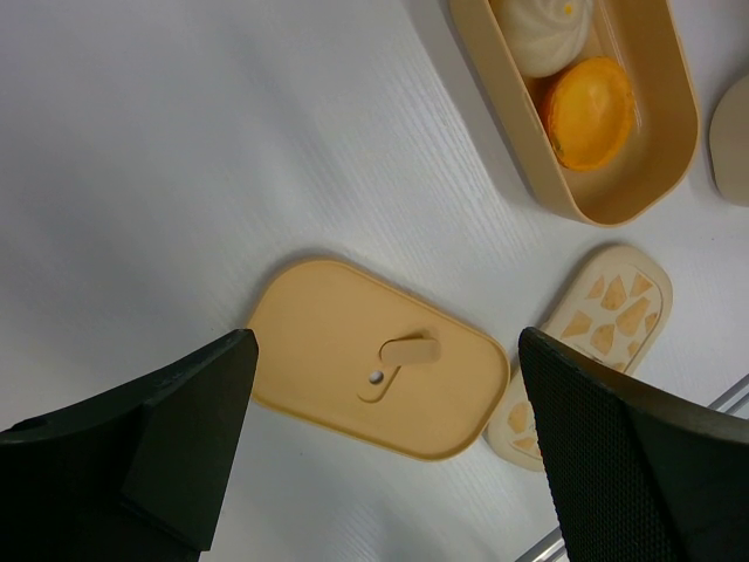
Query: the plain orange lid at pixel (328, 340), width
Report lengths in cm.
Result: Around 10.5 cm, I'd say.
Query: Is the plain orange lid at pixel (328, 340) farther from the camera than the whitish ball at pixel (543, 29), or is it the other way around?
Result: The plain orange lid lies farther out.
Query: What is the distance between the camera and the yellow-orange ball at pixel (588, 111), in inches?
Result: Close to 10.6 in.
